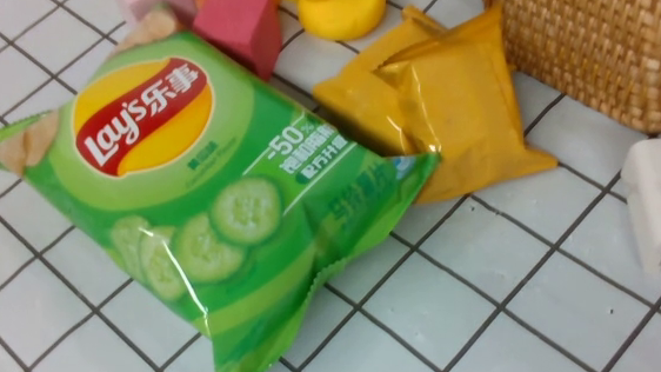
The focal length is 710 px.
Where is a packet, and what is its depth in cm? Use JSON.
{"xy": [452, 81], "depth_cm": 32.2}
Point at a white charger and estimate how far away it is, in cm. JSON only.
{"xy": [660, 170], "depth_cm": 30.4}
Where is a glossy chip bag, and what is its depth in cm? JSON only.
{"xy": [219, 191], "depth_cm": 29.8}
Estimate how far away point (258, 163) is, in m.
0.302
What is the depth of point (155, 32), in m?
0.357
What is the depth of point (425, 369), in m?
0.303
